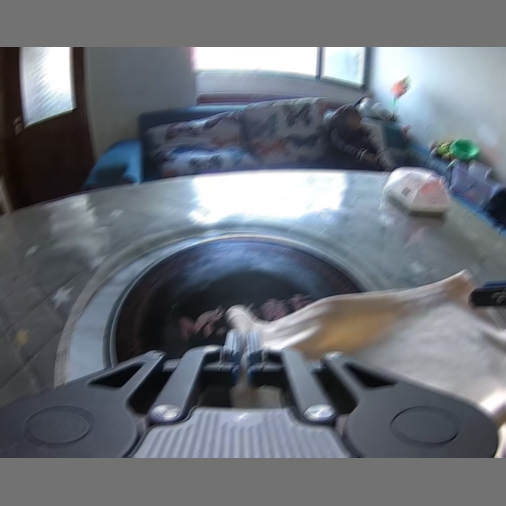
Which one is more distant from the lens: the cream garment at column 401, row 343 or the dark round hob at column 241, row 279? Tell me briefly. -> The dark round hob.
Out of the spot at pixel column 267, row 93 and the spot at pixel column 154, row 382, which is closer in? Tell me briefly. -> the spot at pixel column 154, row 382
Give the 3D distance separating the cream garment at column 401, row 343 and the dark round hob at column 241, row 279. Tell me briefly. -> Close to 0.15 m.
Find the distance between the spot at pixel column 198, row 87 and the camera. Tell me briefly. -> Around 1.98 m.
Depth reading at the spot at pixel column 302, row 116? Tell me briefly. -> 1.67 m.
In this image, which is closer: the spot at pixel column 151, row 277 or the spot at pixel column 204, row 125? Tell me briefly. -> The spot at pixel column 151, row 277 is closest.
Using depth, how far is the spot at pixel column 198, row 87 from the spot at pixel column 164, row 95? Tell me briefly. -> Around 0.62 m, point to point.
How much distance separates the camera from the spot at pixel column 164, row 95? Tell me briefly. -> Roughly 1.51 m from the viewpoint.
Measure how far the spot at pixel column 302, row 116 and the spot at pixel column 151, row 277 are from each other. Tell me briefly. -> That's roughly 1.80 m.
